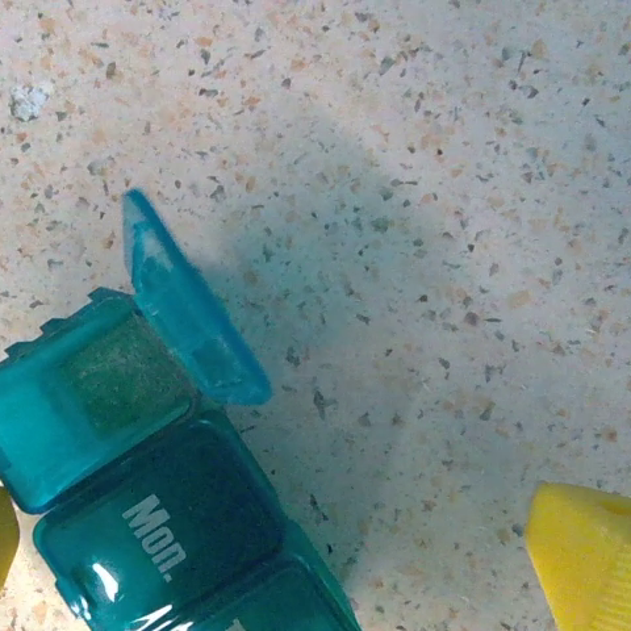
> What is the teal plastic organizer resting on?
A speckled, light-colored surface.
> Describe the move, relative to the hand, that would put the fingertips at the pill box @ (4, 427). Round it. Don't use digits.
Left: two inches, up: one inch, forward: zero inches.
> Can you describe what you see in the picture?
A teal pill organizer with one lid open sits on a speckled light surface, with yellow gripper fingers partly visible at the edges.
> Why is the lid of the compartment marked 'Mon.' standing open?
The 'Mon.' lid is actually closed; it is the compartment next to it that is open.
